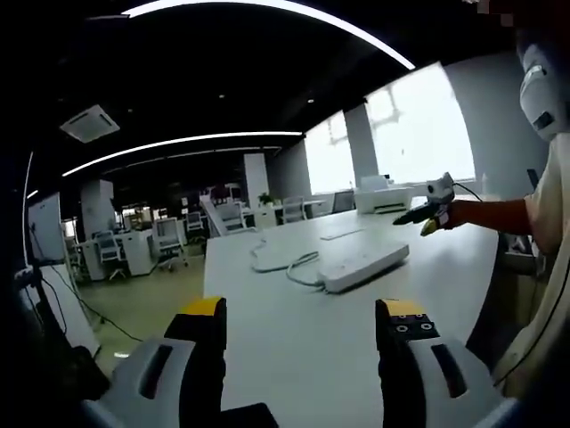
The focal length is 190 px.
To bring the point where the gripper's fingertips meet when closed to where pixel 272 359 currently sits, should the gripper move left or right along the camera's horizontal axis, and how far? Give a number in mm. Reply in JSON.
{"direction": "left", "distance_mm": 26}

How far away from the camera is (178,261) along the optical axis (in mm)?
3250

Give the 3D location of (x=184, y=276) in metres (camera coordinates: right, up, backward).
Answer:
(-1.751, -0.967, -2.415)

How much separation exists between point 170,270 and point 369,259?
137.73 inches

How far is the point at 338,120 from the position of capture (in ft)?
12.284

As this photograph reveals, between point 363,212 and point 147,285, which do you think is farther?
point 147,285

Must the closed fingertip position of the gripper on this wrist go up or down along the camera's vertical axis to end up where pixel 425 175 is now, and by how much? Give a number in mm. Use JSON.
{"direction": "up", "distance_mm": 639}

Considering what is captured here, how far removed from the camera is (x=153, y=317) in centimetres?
125.3

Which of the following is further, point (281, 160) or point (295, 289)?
point (281, 160)

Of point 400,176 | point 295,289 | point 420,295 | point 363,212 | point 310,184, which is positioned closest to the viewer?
point 420,295

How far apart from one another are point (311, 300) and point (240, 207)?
3008 mm

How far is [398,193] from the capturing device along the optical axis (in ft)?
3.905

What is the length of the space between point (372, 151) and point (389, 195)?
7.406ft

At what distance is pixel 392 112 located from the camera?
99.17 inches

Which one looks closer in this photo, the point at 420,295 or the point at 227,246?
the point at 420,295

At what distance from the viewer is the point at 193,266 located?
2.939 metres

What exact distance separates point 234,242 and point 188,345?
2.887 feet

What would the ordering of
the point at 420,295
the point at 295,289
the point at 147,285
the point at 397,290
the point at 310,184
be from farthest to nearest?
1. the point at 310,184
2. the point at 147,285
3. the point at 295,289
4. the point at 397,290
5. the point at 420,295

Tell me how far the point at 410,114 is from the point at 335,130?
193.1 cm

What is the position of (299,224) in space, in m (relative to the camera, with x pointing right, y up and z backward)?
(0.014, -0.063, -1.227)

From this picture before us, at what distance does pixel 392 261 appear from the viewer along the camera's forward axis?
0.354 meters

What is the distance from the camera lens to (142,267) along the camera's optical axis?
7.644 ft

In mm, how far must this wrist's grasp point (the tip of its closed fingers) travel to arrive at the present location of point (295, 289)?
250

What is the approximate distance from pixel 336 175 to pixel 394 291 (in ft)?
13.448

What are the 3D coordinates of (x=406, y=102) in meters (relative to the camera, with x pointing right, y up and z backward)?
(1.738, 1.776, -2.222)

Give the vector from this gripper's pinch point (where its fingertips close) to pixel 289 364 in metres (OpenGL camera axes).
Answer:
(-0.006, -0.116, -0.035)

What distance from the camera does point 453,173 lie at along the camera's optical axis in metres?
1.866
